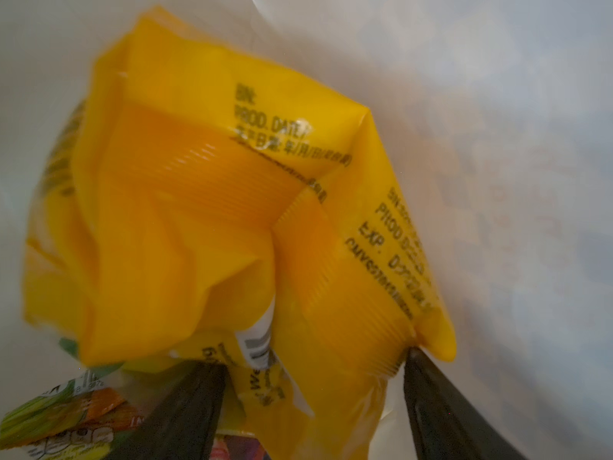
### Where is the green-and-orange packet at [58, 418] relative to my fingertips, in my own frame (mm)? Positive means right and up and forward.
[-118, -44, +6]

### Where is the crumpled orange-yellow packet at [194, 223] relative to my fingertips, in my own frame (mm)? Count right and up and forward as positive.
[-27, +61, -10]

